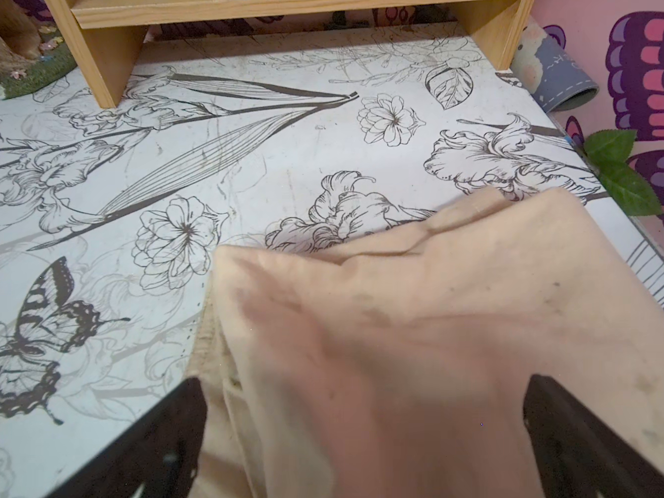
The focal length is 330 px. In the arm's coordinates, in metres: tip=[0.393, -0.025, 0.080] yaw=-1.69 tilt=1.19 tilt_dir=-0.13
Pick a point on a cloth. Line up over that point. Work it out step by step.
Cloth: pixel (517, 296)
Going straight down, the gripper lands at: (364, 442)
Error right in the picture ~ 0.076 m
Error up in the picture ~ 0.055 m
Picture right, in the arm's axes = (cos(yaw), sin(yaw)) = (cos(-1.69), sin(-1.69)) = (-0.119, -0.993)
Picture up, in the arm's axes = (-sin(yaw), cos(yaw)) = (0.993, -0.119)
Move = error right * picture right + error up * picture up = 0.076 * (-0.119, -0.993) + 0.055 * (0.993, -0.119) = (0.046, -0.082) m
Target = tip + move = (0.393, -0.025) + (0.046, -0.082) = (0.439, -0.107) m
Distance to move = sqrt(0.046**2 + (-0.082)**2) = 0.094 m
Lined up before the move (within 0.02 m)? 0.094 >= 0.02, so no
